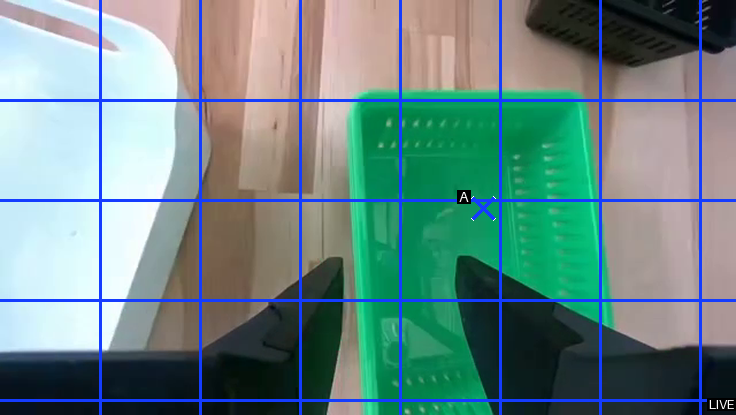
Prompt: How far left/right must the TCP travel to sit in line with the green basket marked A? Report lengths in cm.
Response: right by 6.1 cm

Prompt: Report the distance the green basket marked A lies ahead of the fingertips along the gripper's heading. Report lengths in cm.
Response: around 12.7 cm

